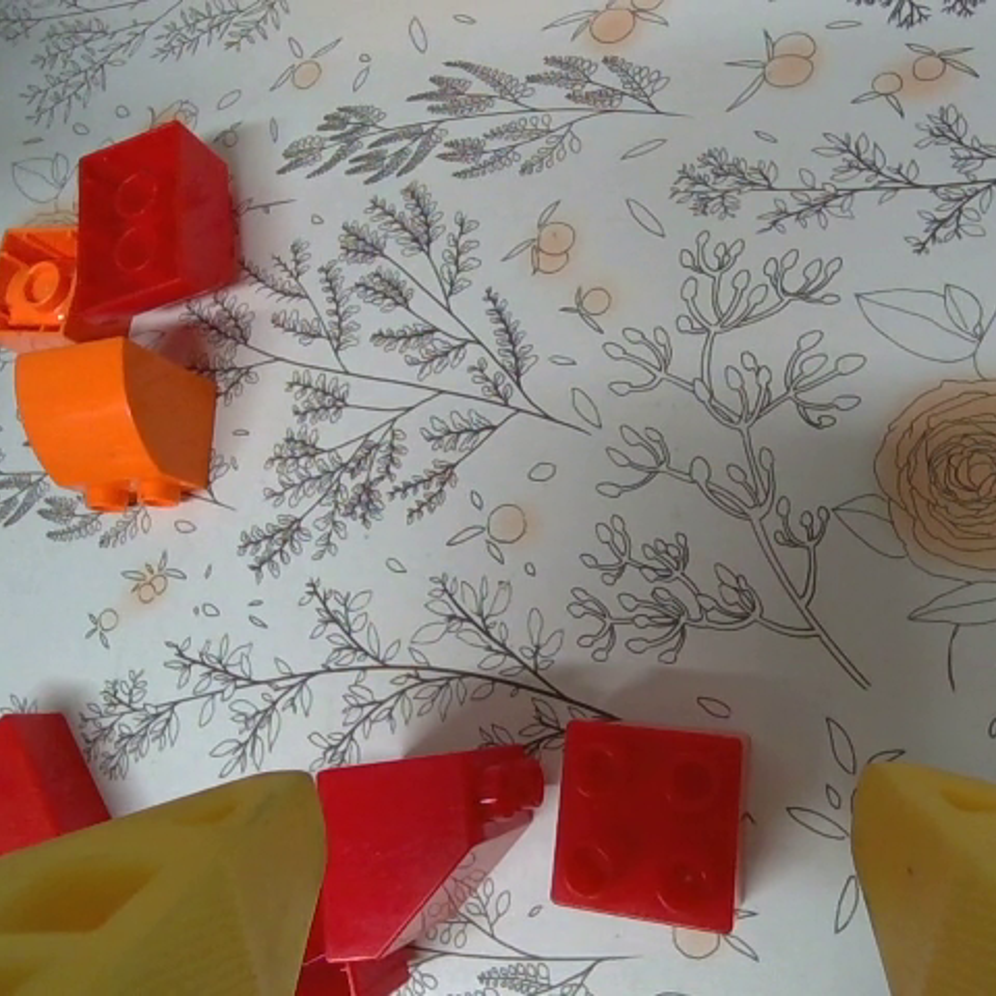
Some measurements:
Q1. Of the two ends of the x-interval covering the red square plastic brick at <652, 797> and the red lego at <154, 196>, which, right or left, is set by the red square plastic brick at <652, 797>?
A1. right

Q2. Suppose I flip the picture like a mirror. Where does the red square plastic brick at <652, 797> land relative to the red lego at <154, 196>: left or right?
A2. left

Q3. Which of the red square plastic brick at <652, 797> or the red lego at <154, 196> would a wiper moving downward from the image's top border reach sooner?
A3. the red lego

